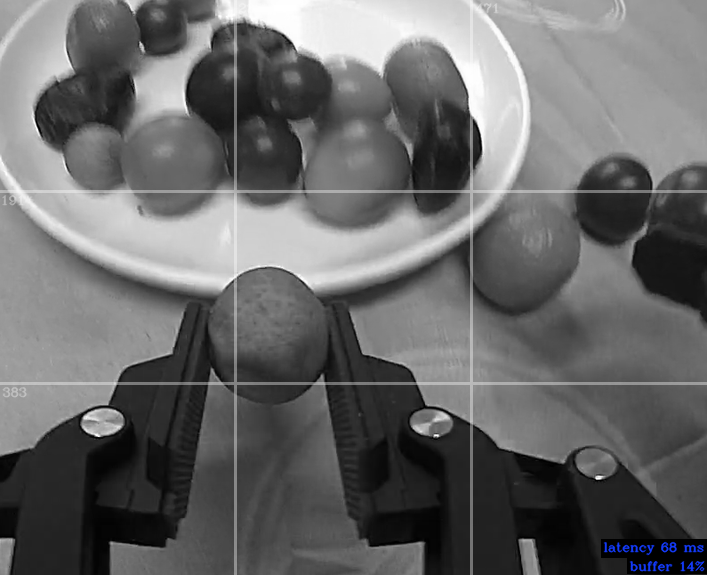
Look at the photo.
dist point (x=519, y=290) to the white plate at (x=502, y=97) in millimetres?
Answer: Somewhere around 101 millimetres.
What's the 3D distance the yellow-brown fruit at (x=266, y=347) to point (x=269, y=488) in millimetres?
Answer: 87 millimetres or so.
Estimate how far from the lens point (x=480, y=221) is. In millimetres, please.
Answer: Approximately 193 millimetres.
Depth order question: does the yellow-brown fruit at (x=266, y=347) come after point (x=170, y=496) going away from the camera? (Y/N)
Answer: Y
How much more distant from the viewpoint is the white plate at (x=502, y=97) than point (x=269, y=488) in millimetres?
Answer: By about 71 millimetres.
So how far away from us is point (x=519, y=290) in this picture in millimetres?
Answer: Approximately 200 millimetres.
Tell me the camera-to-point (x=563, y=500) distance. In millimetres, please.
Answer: 76 millimetres or so.
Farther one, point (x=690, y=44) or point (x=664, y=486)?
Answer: That would be point (x=690, y=44).
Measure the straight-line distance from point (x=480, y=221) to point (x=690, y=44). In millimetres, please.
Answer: Just about 323 millimetres.
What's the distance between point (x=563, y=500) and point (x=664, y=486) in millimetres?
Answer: roughly 160 millimetres
